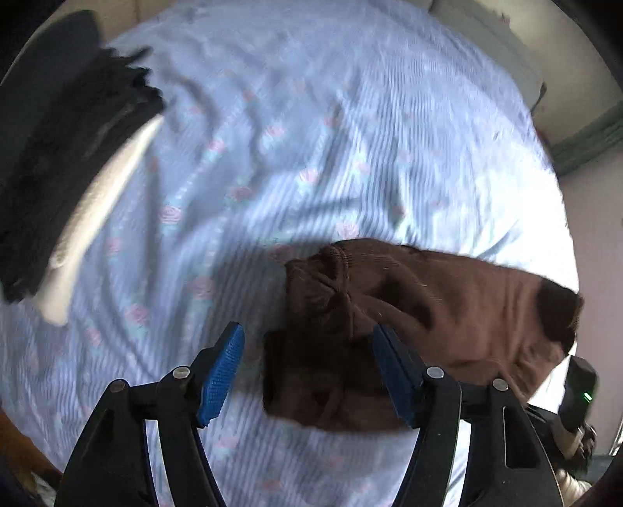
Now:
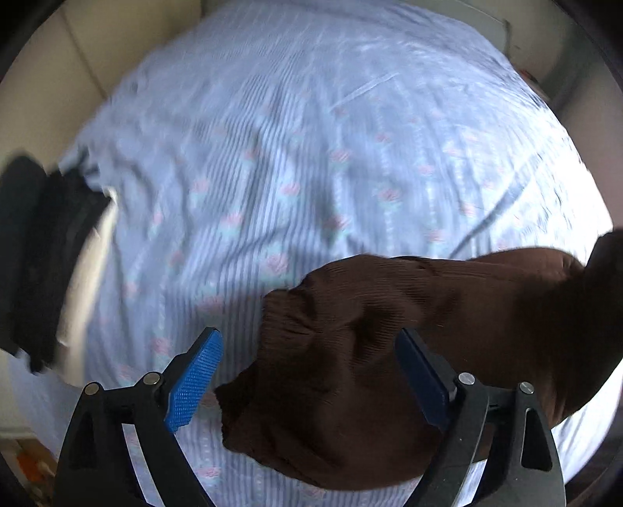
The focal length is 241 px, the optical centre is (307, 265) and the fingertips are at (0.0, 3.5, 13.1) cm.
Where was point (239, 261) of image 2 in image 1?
[319, 217]
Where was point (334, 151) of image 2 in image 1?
[402, 150]
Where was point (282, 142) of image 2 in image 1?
[360, 123]
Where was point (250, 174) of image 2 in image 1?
[328, 140]
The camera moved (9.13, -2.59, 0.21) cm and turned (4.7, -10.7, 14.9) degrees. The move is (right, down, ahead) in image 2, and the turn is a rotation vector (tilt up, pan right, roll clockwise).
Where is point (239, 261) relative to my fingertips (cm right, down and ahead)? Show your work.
Same point in image 1: (319, 217)
Lens distortion: small
With the camera's turn undone = (319, 217) rotated by (-4.7, 10.7, -14.9) degrees = (354, 229)
Parallax in x = 354 - 239 = 115 px
Pixels from centre = 354 - 307 = 47 px
Depth = (focal length * move right - pixels from centre * move ahead) / parallax = (241 * 9.13 - 47 * 0.21) / 115 = (2200.33 - 9.87) / 115 = 2190.46 / 115 = 19.0 cm
Right of the camera: about -5.5 cm
Down from the camera: about -0.4 cm
Offset = (right, down, depth) - fingertips = (-5.5, -0.4, 19.0) - (0.0, 3.5, 13.1) = (-5.5, -3.9, 5.9) cm
Between the fingers? no
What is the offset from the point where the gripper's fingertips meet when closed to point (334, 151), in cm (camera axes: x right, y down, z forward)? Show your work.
Same point in image 1: (402, 150)
Lens distortion: too large to triangulate
Depth: about 23.4 cm
Right of the camera: about 2.9 cm
Down from the camera: about -12.1 cm
Offset = (right, down, depth) - fingertips = (2.9, -12.1, 23.4) - (0.0, 3.5, 13.1) = (2.9, -15.6, 10.3) cm
Between the fingers? no
